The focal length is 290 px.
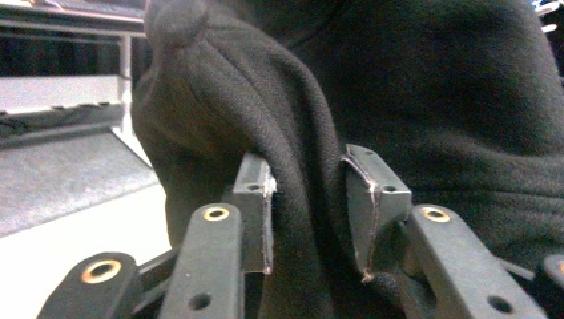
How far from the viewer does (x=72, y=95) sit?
149.2 centimetres

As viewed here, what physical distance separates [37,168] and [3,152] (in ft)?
0.697

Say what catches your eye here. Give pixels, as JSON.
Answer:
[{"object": "cloth", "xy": [313, 200]}]

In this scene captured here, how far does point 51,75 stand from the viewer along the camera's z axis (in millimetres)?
1526

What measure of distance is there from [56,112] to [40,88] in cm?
45.0

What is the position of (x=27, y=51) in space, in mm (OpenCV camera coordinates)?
(-1263, -540, 1422)

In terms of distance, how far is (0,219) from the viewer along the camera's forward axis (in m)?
1.058

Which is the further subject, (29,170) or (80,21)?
(29,170)

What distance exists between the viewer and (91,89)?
1565 millimetres

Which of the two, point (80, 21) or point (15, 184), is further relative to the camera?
point (15, 184)

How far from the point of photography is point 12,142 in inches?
57.31

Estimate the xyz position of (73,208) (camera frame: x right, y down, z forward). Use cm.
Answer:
(-86.6, 20.0, 119.1)

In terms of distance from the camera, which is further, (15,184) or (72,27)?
(15,184)

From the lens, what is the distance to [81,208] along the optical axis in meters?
1.202

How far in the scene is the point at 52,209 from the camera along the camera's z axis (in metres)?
1.157

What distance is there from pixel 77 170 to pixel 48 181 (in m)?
0.130

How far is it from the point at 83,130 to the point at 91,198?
652 millimetres

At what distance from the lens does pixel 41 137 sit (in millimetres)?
1550
